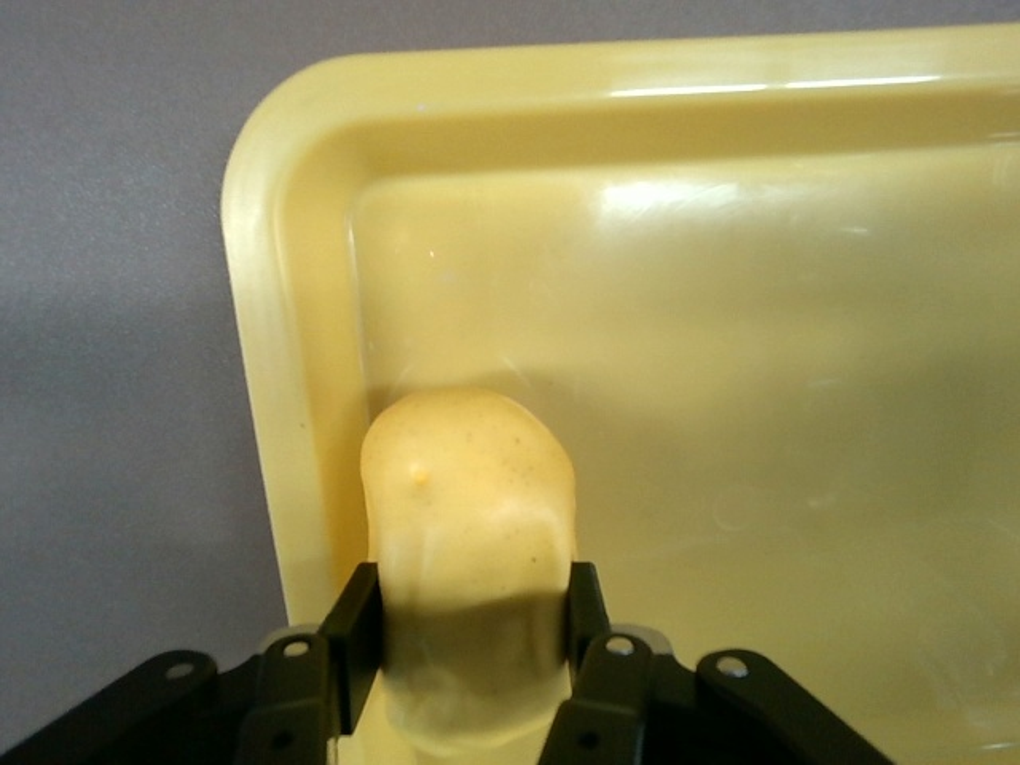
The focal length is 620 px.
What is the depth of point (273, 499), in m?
0.18
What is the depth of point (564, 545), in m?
0.14
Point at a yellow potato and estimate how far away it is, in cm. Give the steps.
Location: (469, 478)
Edges: (381, 578), (571, 558)
Size in the image = √((571 − 381)² + (578 − 558)²) = 191 px
True size ≈ 4.3 cm
Depth = focal length × true size ÷ size in the image = 620 × 4.3 ÷ 191 = 14.0 cm
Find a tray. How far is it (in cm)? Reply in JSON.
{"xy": [730, 255], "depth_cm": 18.6}
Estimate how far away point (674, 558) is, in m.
0.20
